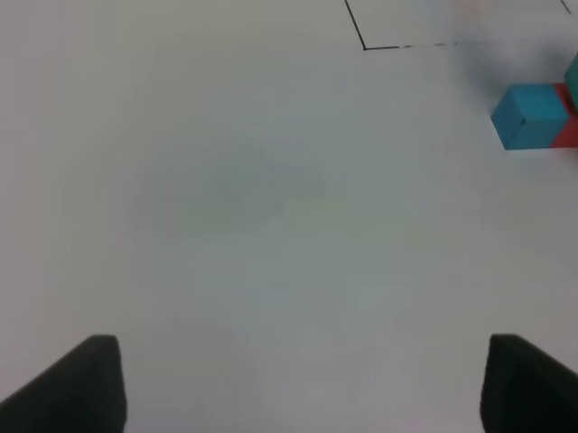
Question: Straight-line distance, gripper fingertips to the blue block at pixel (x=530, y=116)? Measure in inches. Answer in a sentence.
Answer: The gap is 13 in.

